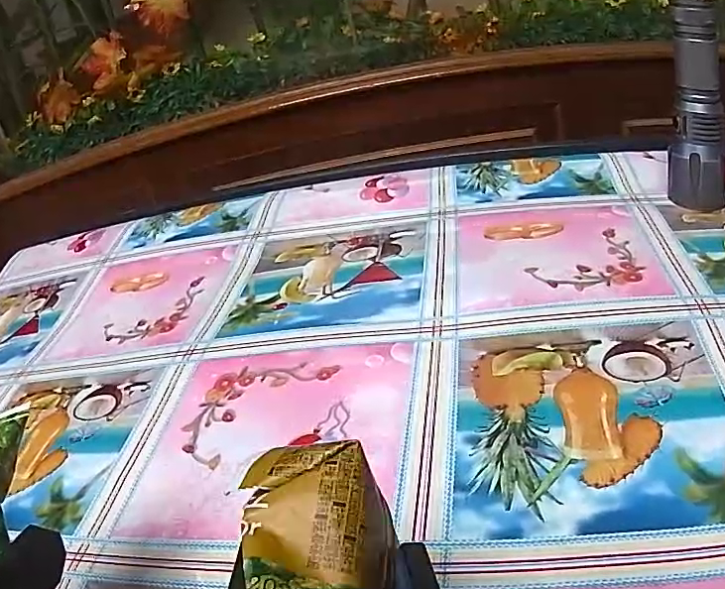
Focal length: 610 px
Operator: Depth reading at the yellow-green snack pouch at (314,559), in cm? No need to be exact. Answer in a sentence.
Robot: The camera is separated from the yellow-green snack pouch at (314,559) by 10 centimeters.
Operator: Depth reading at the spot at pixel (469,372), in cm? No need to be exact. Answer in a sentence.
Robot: The camera is separated from the spot at pixel (469,372) by 28 centimeters.
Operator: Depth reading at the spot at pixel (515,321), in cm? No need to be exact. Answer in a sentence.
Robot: The camera is separated from the spot at pixel (515,321) by 31 centimeters.
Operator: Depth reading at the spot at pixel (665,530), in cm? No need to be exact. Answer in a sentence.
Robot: The camera is separated from the spot at pixel (665,530) by 18 centimeters.
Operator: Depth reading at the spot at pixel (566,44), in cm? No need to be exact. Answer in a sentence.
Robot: The camera is separated from the spot at pixel (566,44) by 112 centimeters.
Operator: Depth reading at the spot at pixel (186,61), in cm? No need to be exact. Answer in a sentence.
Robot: The camera is separated from the spot at pixel (186,61) by 119 centimeters.
